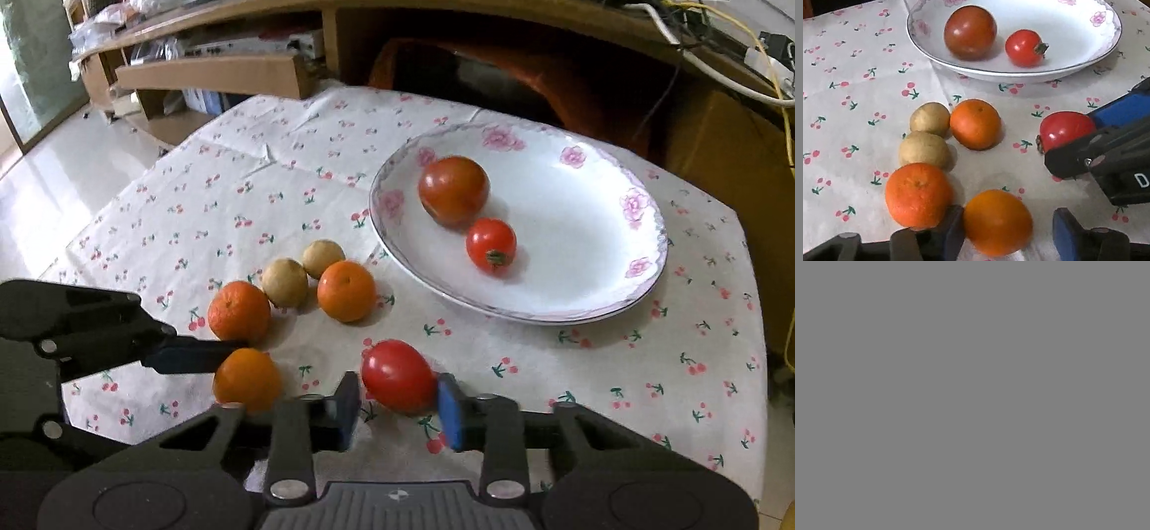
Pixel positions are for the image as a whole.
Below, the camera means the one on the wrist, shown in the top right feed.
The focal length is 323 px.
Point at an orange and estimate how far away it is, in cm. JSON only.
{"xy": [997, 222], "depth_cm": 13.7}
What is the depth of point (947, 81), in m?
0.25
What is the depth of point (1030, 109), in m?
0.23
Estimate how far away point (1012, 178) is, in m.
0.19
